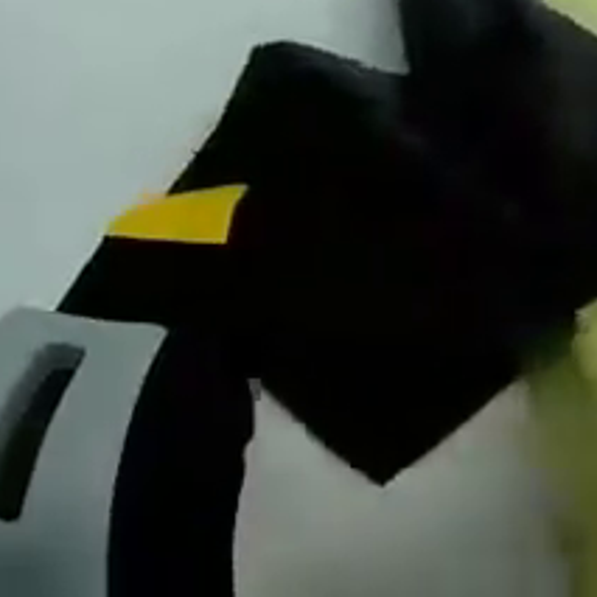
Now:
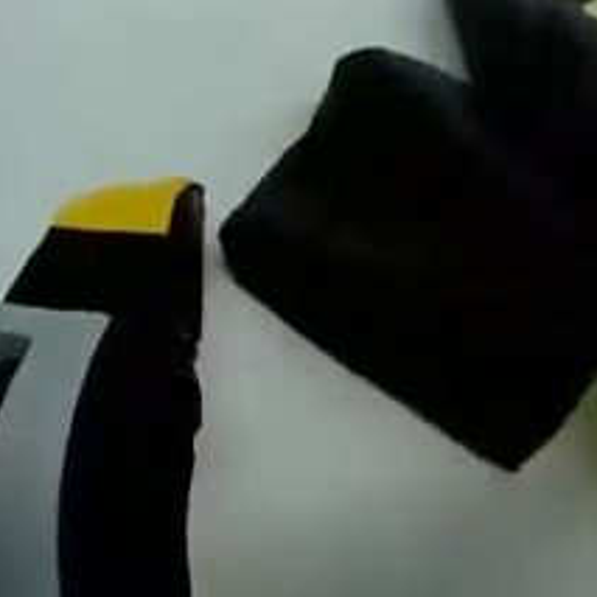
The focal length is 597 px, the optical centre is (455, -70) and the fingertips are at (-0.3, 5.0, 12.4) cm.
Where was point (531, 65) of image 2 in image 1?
[470, 59]
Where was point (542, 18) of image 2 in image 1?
[487, 10]
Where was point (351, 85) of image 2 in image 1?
[264, 80]
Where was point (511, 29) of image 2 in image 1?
[452, 21]
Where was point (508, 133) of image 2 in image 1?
[442, 131]
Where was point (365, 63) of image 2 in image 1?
[279, 56]
